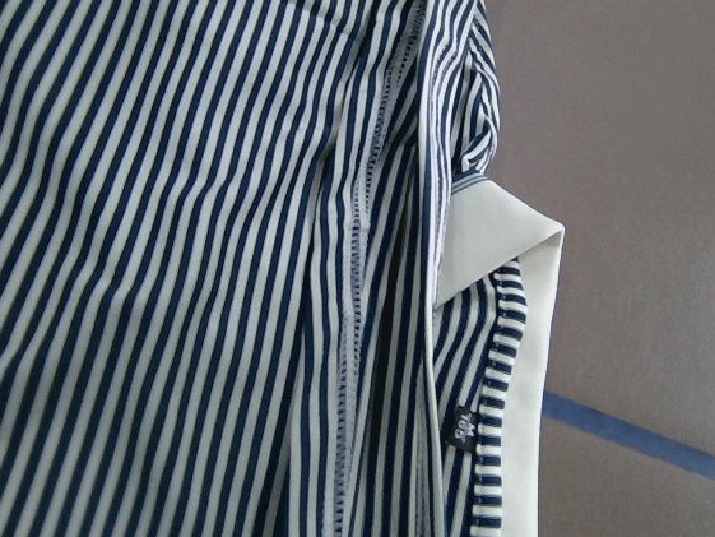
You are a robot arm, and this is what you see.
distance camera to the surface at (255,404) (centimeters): 18.7
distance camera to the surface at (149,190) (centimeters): 19.3
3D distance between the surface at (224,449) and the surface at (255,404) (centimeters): 1.6
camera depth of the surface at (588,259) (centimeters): 26.2
